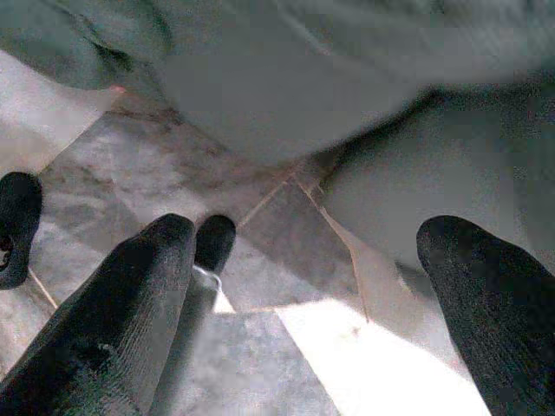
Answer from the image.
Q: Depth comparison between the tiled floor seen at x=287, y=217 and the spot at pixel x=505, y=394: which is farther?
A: the tiled floor seen at x=287, y=217
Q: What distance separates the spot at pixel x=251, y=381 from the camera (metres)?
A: 0.629 m
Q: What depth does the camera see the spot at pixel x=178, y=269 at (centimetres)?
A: 8.5 cm
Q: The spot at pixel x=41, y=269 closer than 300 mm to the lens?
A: no
